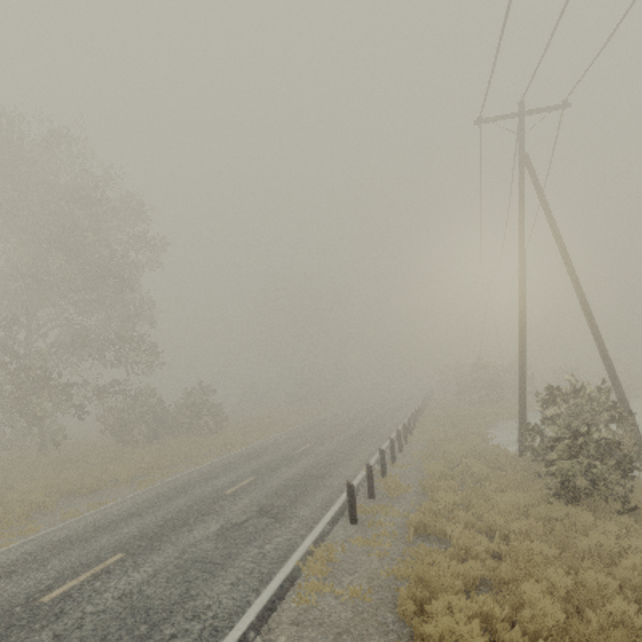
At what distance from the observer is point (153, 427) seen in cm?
3003

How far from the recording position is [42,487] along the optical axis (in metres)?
18.1

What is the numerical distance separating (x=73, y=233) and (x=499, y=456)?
2178cm

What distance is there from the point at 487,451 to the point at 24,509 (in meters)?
15.9

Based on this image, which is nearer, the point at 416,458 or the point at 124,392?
the point at 416,458

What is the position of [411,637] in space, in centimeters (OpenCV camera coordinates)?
(125, 440, 665)

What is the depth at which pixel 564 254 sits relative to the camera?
1803 cm

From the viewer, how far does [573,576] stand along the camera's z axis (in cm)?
775

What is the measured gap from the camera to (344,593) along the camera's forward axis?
26.6 feet

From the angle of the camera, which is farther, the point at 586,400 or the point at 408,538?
the point at 586,400

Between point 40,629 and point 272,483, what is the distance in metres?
9.47

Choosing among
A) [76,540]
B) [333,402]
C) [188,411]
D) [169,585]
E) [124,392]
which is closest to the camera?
[169,585]

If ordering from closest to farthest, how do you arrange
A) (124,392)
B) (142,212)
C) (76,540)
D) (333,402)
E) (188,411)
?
(76,540)
(124,392)
(142,212)
(188,411)
(333,402)

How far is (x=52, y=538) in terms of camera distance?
1158 cm

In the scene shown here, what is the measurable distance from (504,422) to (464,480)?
16.7 meters

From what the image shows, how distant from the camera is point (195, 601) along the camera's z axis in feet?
25.1

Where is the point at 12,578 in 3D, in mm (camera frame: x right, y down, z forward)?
(-5939, 4956, 8947)

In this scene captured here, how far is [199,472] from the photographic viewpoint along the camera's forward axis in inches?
753

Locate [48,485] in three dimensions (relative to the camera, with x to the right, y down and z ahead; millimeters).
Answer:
(-10069, 6124, 17753)

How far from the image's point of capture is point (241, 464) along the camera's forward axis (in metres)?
20.0

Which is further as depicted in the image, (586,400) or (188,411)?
(188,411)

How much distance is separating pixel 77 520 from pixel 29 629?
6910 mm
